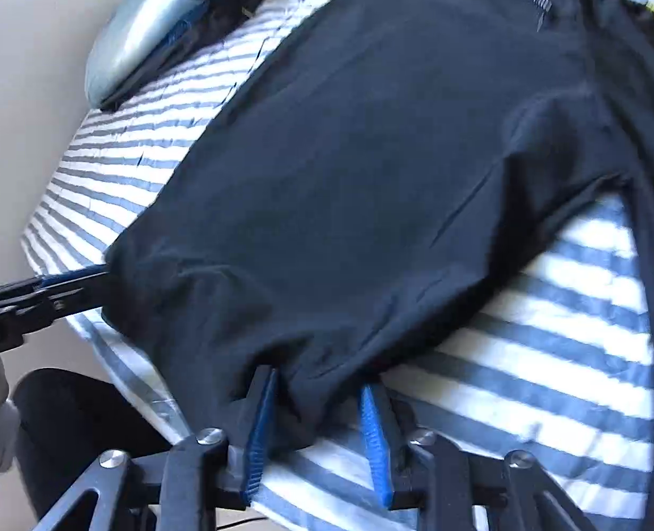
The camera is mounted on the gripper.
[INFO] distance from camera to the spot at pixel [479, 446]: 0.11 m.
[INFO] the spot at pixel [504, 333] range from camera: 0.12 m.
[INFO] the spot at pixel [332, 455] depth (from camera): 0.13 m.
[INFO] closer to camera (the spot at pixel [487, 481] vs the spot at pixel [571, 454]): The spot at pixel [487, 481].
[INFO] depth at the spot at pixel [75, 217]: 0.32 m.
